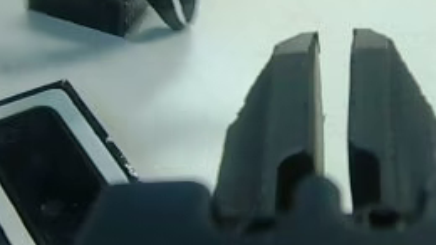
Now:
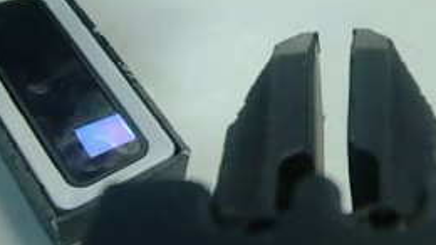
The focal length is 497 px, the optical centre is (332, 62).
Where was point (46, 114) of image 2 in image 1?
[57, 239]
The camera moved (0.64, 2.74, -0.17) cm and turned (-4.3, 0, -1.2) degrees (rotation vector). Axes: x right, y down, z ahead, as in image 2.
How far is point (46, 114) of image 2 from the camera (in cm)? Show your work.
Same point in image 1: (57, 239)
Lens distortion: small
Corrected for the turn = (57, 239) rotated by (4.3, 0, 1.2) degrees = (60, 192)
Parallax in y = 192 - 114 = 78 px
Pixels from centre = 192 - 62 = 130 px
Depth = (focal length * move down - pixels from centre * move ahead) / parallax = (497 * 2.74 - 130 * (-0.17)) / 78 = (1361.78 - (-22.1)) / 78 = 1383.88 / 78 = 17.7 cm
